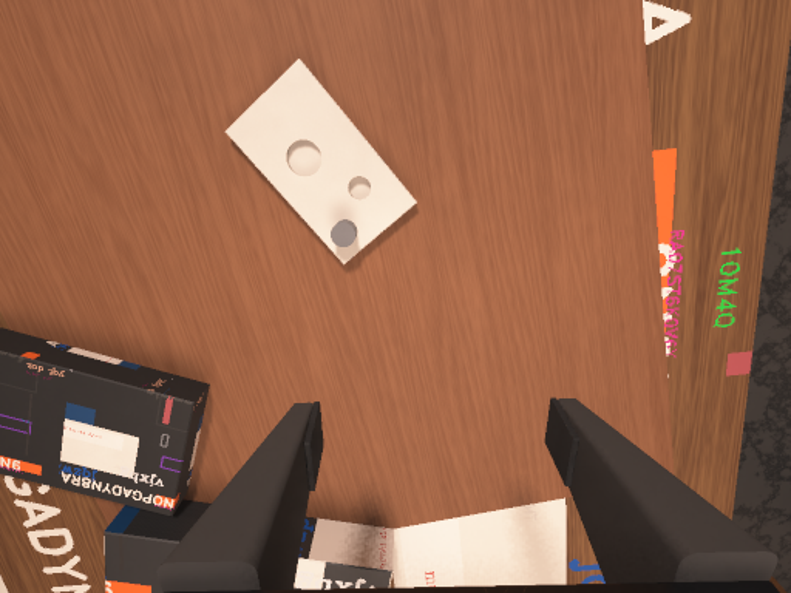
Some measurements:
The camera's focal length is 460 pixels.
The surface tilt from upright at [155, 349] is 90°.
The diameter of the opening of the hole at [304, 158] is 1.7 centimetres.
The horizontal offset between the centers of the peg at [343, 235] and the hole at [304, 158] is 4.0 centimetres.
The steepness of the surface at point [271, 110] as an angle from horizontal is 0°.
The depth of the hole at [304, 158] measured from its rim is 0.4 centimetres.
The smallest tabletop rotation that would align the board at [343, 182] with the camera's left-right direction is 50°.
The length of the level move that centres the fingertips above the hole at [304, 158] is 9.6 centimetres.
